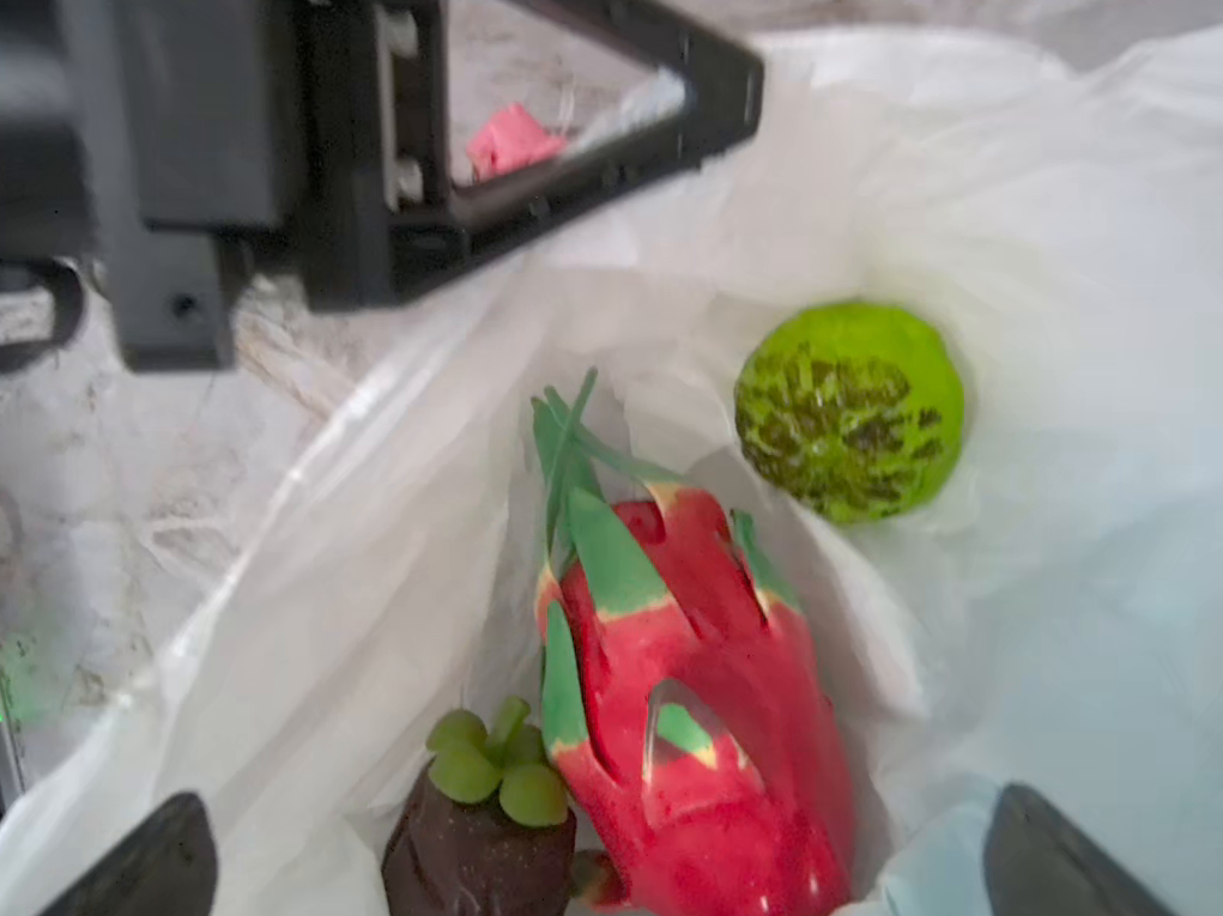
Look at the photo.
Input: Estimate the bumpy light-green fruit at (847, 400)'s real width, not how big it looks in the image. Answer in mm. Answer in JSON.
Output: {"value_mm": 74}
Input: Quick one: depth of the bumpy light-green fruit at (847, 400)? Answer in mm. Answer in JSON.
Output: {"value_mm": 266}
